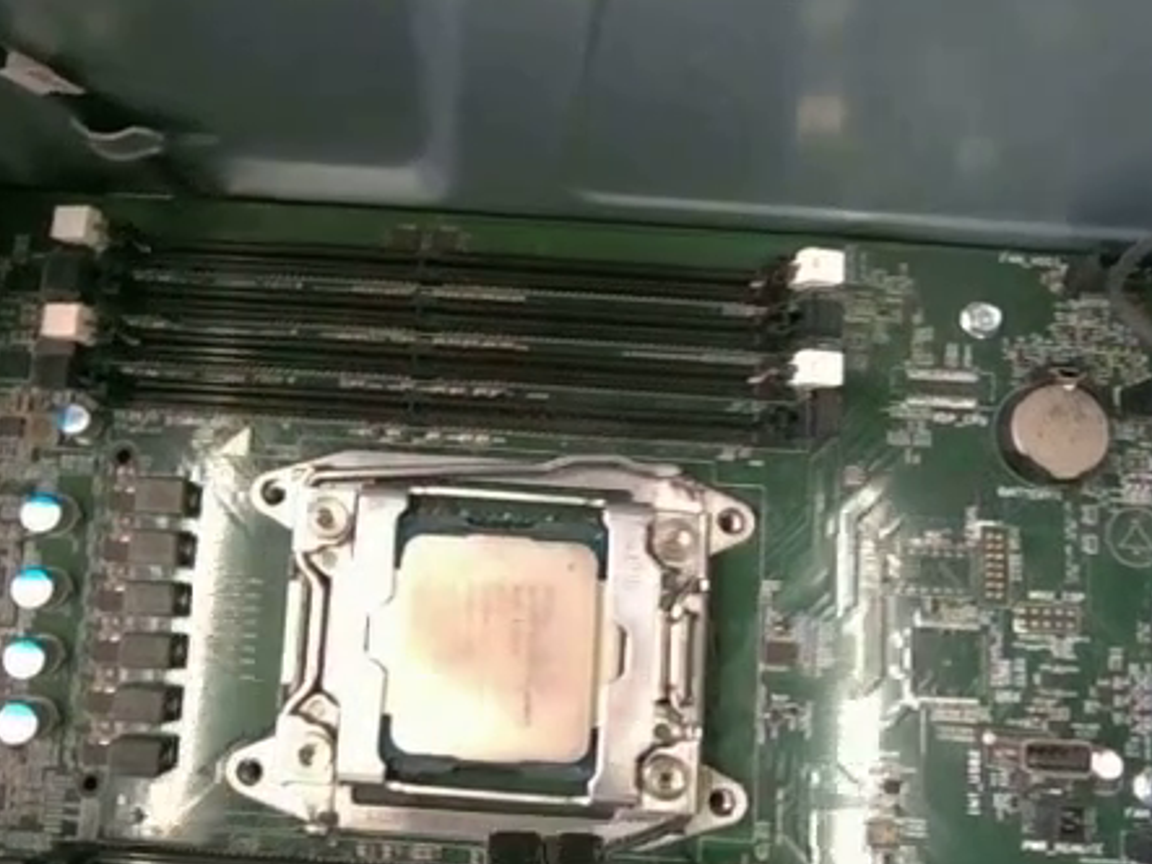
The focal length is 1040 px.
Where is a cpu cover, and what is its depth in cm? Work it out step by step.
Position in the image: (680, 628)
Edge pixels: (477, 842), (492, 460)
Size in pixels = sqrt((492 - 477)**2 + (842 - 460)**2) = 382 px
Real size ~ 7.6 cm
Distance from the camera = focal length * real size / size in pixels = 1040 * 7.6 / 382 = 20.7 cm
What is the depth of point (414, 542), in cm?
20.3
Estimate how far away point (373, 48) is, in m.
0.167
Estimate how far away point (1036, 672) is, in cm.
20.8
